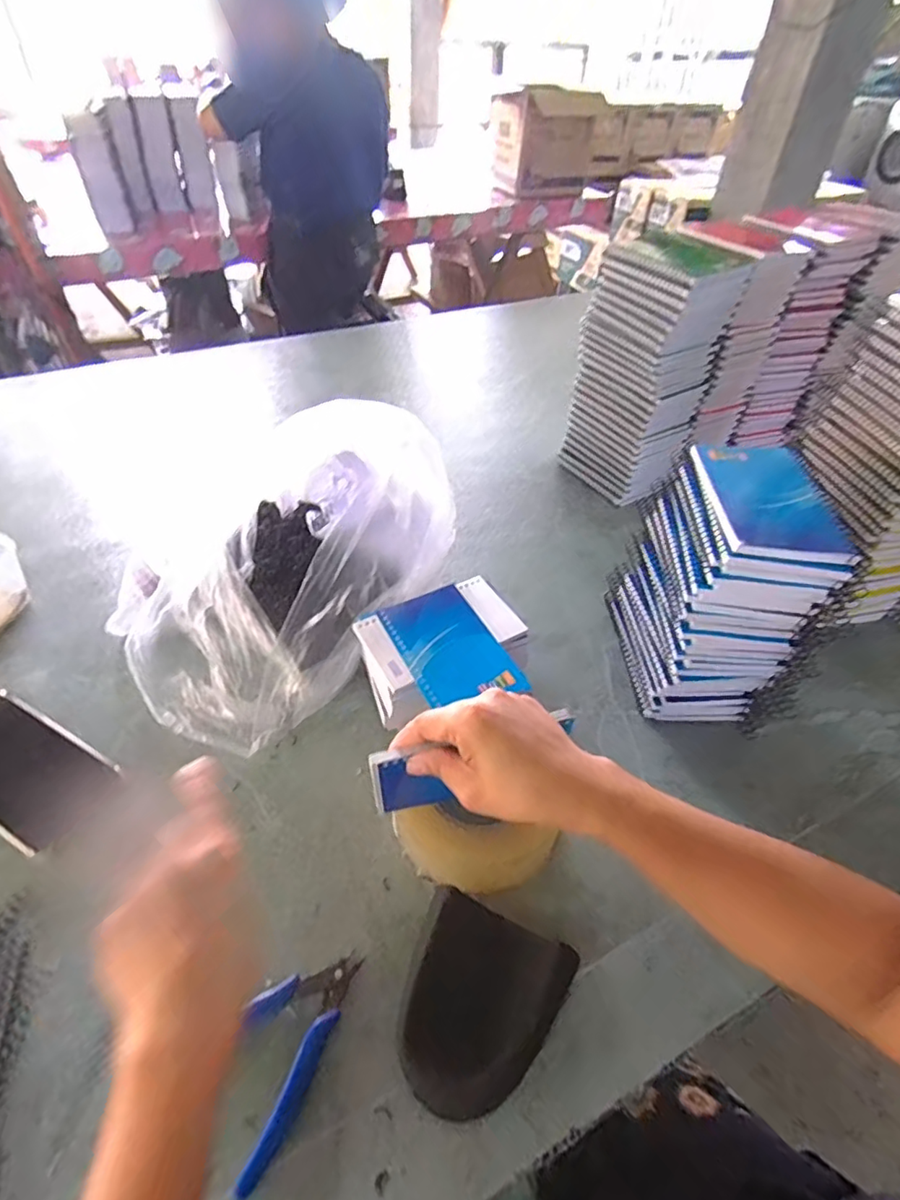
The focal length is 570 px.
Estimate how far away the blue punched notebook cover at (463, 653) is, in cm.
47.3
